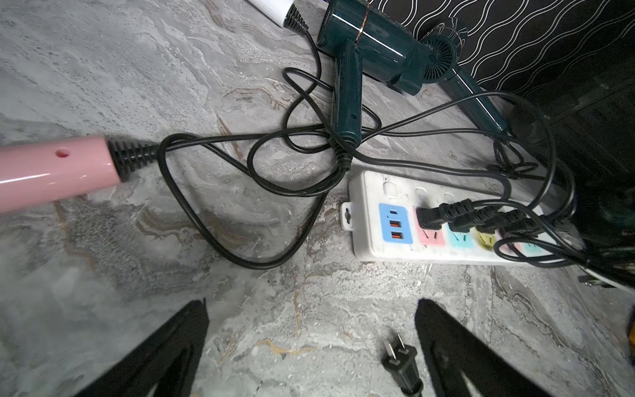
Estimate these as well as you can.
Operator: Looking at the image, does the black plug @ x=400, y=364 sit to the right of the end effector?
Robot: Yes
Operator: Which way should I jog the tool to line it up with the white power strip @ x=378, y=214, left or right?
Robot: Right
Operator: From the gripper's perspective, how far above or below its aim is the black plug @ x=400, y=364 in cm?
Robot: 10.9 cm down
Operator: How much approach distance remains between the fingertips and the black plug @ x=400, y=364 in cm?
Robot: 3.6 cm
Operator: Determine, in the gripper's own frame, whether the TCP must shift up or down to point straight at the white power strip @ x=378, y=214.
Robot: Down
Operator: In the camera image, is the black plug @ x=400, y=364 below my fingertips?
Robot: Yes
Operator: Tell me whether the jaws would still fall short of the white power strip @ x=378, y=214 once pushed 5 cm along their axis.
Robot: Yes
